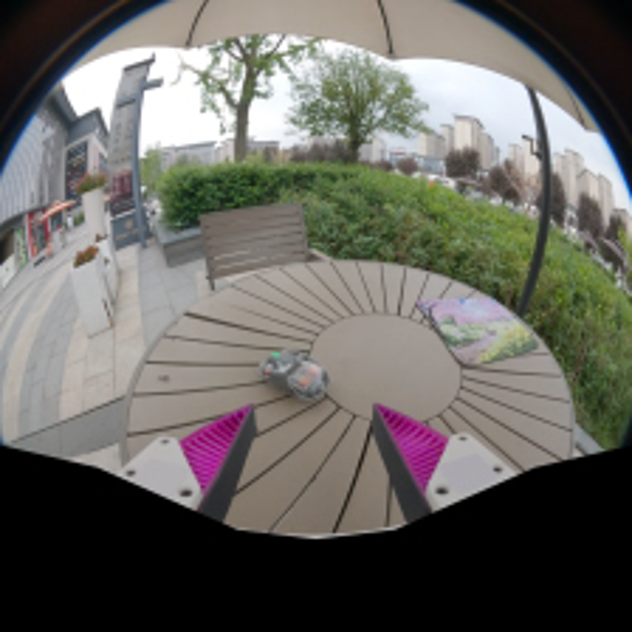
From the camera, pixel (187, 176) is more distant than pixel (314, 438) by 2.29 metres.
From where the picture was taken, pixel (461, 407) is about 0.29 metres away.
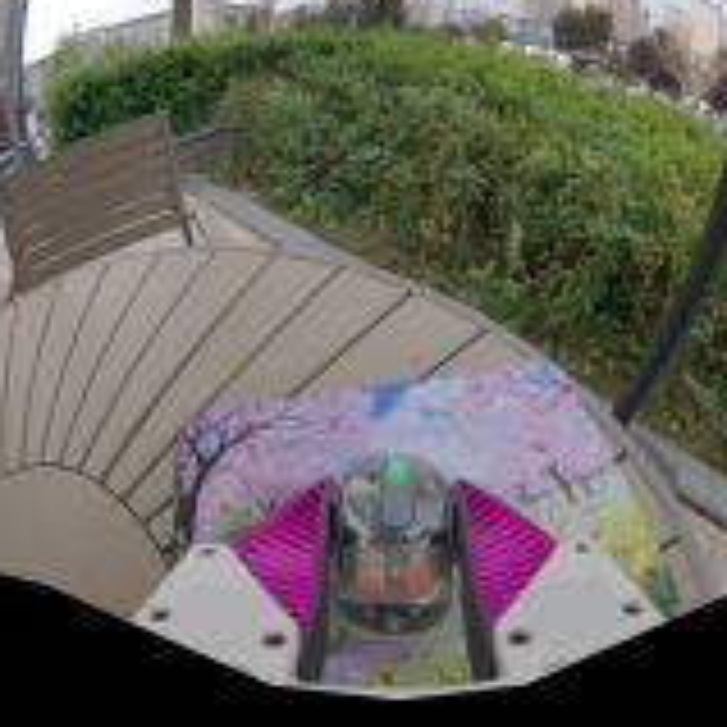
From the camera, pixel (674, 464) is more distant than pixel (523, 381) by 0.71 metres.
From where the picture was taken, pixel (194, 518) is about 0.20 metres away.
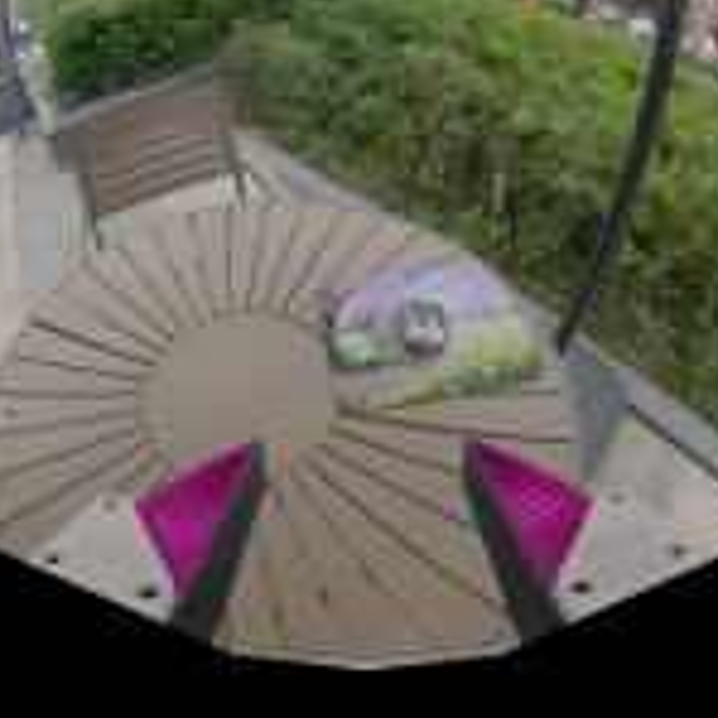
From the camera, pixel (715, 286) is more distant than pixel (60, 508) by 0.78 metres.
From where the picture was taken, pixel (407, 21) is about 2.14 metres away.
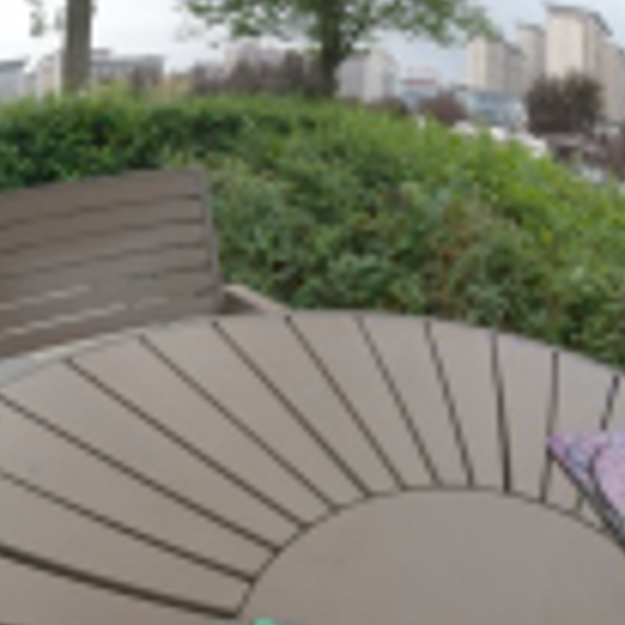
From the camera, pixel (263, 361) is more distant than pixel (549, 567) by 0.20 metres.
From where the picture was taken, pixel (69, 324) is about 0.87 metres away.
